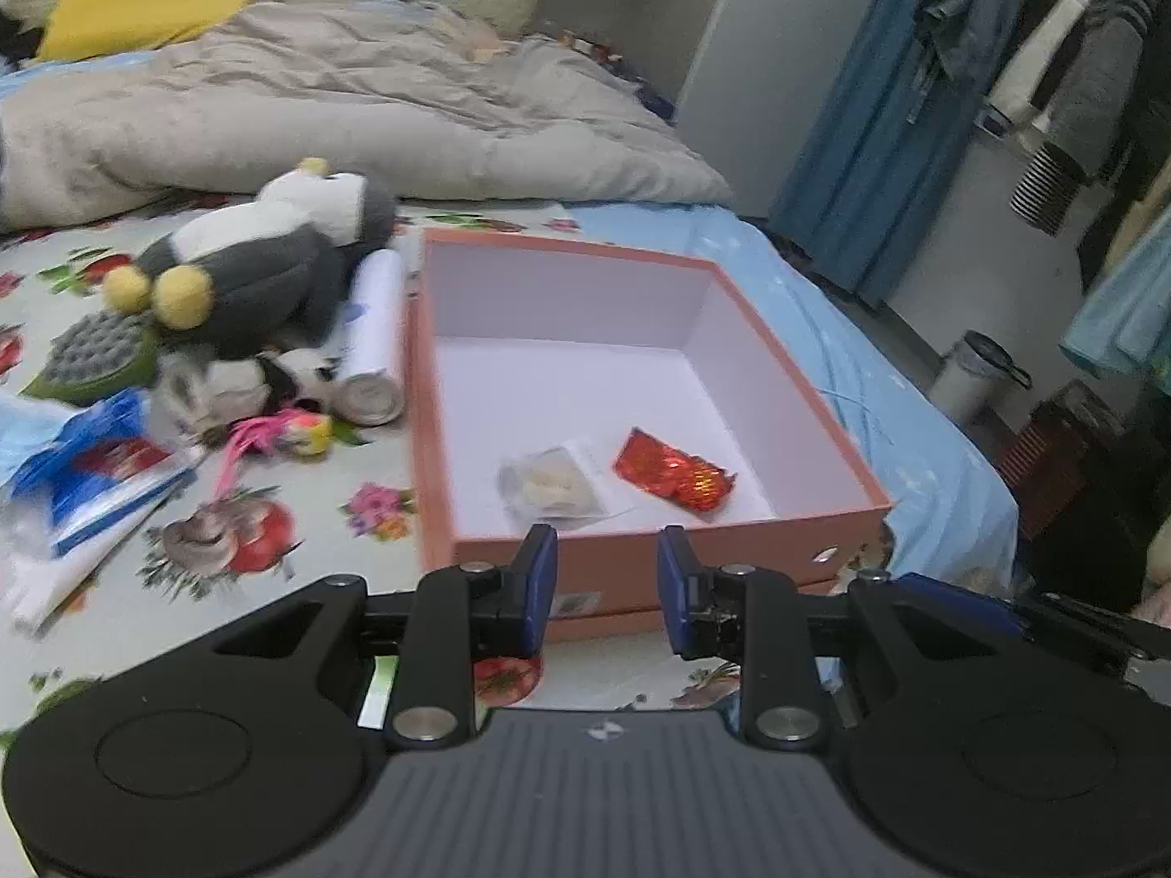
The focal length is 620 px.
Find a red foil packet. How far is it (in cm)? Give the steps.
Position in the image: (672, 473)
Edges: (621, 450), (726, 500)
Span in the image = √((726 - 621)² + (500 - 450)²) = 116 px
Actual span ≈ 10.0 cm
Depth = focal length × actual span / span in the image = 620 × 10.0 / 116 = 53.4 cm
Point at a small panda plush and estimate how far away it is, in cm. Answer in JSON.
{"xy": [281, 378], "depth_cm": 42.6}
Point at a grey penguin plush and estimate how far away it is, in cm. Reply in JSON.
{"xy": [256, 267], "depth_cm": 43.0}
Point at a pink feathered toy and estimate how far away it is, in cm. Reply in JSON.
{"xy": [281, 436], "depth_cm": 42.3}
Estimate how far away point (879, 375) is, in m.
0.820
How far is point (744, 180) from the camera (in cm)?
234.3
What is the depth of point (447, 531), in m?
0.309
